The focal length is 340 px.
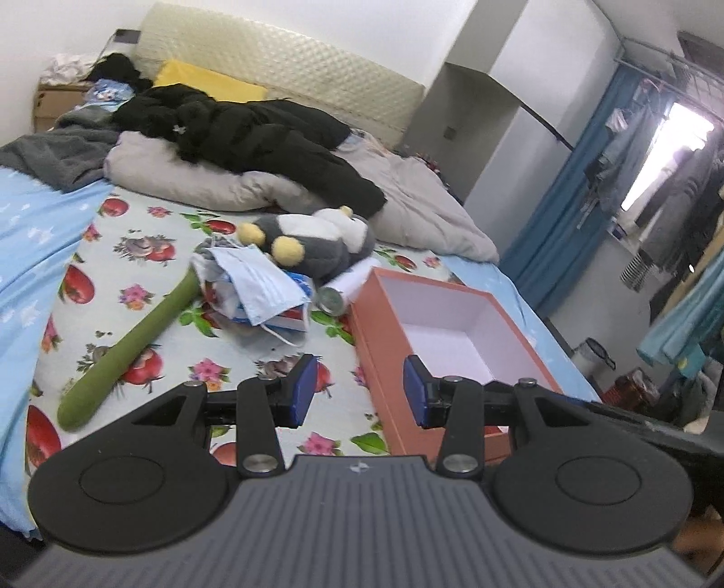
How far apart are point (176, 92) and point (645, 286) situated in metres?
2.73

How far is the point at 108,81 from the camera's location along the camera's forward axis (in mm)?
1100

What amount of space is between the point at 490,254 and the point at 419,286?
28.42 inches

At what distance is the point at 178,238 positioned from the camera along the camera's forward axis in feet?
1.94

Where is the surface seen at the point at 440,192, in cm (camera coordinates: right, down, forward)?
(34.0, -39.3, 139.9)

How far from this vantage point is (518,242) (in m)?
2.56

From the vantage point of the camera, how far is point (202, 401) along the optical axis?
83 mm

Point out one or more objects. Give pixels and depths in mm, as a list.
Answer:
- yellow pillow [204,82]: 1407 mm
- long green plush stick [131,348]: 355 mm
- white roll [346,290]: 611 mm
- flowered bedsheet [150,253]: 524 mm
- blue face mask [260,283]: 473 mm
- open orange box [385,362]: 489 mm

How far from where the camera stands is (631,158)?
3.837 feet

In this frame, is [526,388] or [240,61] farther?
[240,61]

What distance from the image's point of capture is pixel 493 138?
6.424 ft

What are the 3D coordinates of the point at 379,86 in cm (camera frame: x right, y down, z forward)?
(11.3, -124.0, 187.0)

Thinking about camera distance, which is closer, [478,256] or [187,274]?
[187,274]

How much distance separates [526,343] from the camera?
59.7cm

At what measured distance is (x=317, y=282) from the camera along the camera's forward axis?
66.9 cm

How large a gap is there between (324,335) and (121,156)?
0.65 m

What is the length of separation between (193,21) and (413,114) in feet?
5.02

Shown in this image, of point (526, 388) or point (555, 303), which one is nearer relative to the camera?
point (526, 388)
